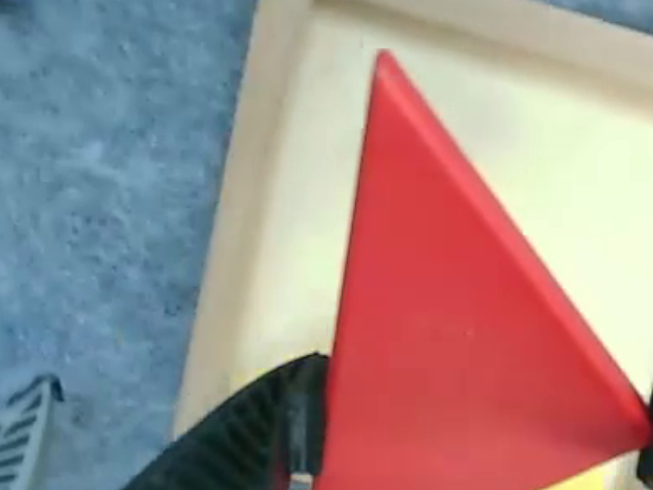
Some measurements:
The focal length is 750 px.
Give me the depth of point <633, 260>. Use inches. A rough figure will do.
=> About 6 inches.
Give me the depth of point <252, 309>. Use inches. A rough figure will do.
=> About 7 inches.
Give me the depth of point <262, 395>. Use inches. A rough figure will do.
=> About 4 inches.
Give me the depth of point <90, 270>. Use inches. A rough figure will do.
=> About 7 inches.
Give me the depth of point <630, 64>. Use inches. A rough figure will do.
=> About 6 inches.
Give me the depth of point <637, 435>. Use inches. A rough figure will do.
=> About 4 inches.
